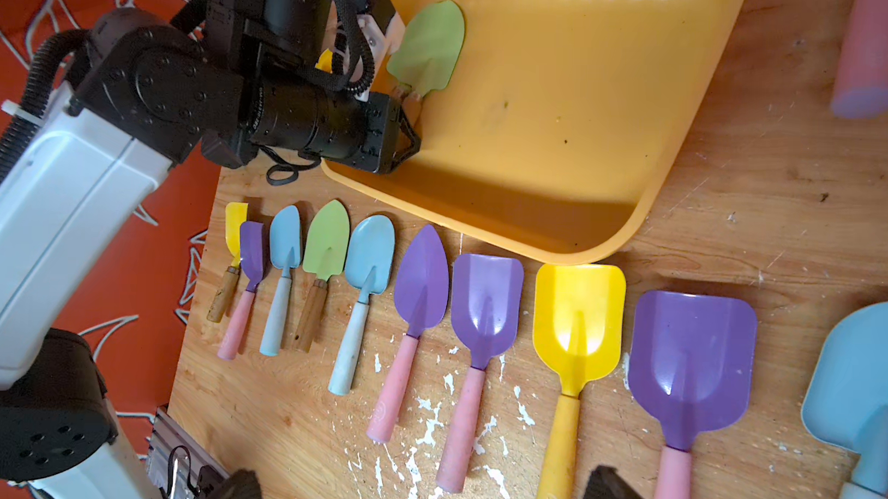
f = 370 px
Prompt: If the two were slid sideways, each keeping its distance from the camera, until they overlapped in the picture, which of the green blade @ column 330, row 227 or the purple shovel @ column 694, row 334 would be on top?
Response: the purple shovel

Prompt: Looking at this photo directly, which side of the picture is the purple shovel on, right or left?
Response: right

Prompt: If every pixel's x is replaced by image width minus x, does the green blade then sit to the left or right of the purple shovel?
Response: right

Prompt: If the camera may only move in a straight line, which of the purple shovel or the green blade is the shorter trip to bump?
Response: the purple shovel

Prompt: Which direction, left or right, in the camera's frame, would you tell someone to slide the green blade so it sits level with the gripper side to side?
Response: right

